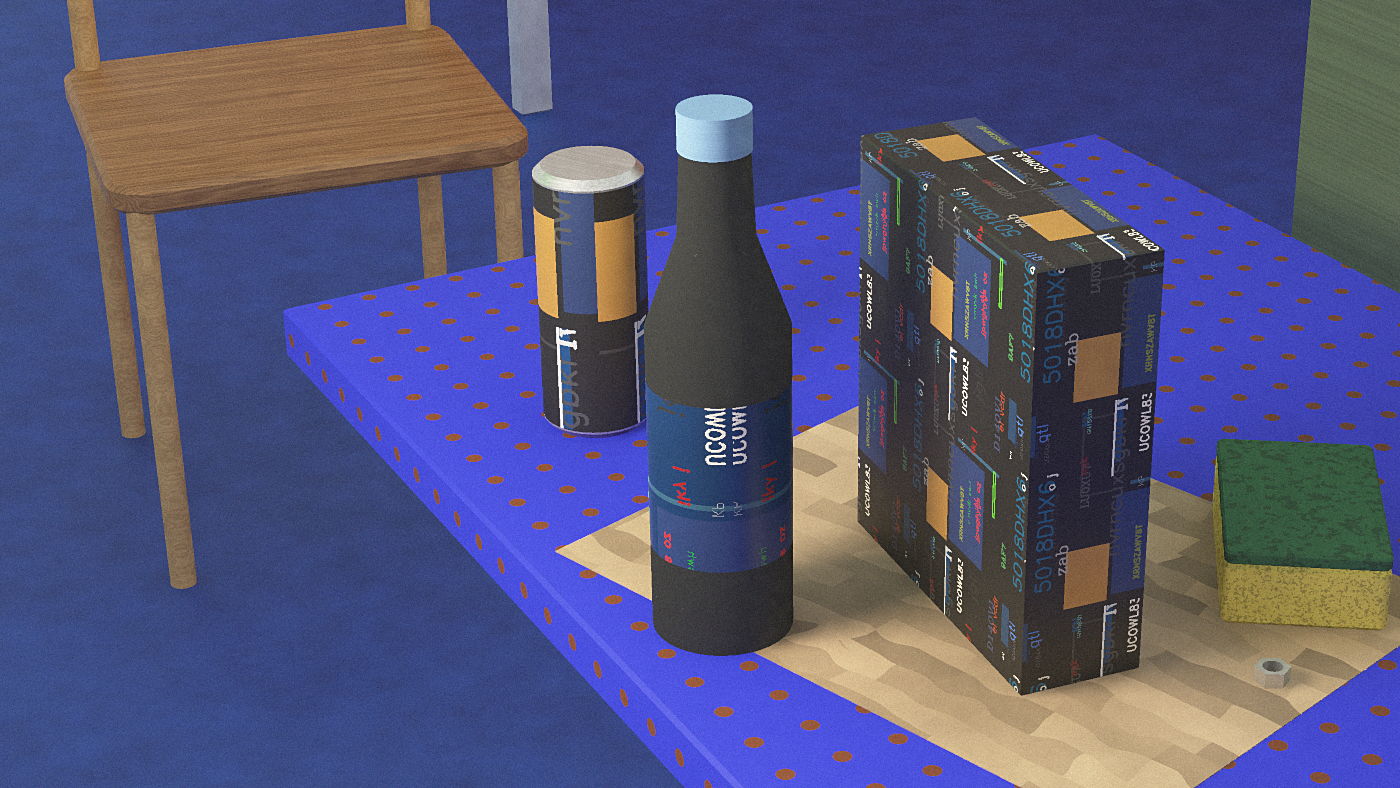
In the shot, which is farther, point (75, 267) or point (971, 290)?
point (75, 267)

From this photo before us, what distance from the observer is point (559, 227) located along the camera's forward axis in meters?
1.254

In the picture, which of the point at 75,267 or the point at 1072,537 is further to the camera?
the point at 75,267

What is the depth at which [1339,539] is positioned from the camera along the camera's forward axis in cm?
112.8

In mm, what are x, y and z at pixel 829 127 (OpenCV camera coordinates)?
(198, -407, 4106)

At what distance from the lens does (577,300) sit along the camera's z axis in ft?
4.159

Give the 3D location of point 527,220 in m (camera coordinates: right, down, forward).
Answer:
(-0.243, -0.245, 3.792)

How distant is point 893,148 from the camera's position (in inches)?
44.22

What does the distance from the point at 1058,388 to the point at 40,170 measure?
319.5 cm

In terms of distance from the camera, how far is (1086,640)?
1.088 m

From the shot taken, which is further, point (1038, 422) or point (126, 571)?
point (126, 571)

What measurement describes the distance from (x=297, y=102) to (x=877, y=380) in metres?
1.825

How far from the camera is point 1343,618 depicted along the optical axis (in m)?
1.126

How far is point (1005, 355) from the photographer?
1.044 meters

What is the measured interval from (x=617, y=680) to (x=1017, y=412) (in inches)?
8.28

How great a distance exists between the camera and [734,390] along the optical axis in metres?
1.067

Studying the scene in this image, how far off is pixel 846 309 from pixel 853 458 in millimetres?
173
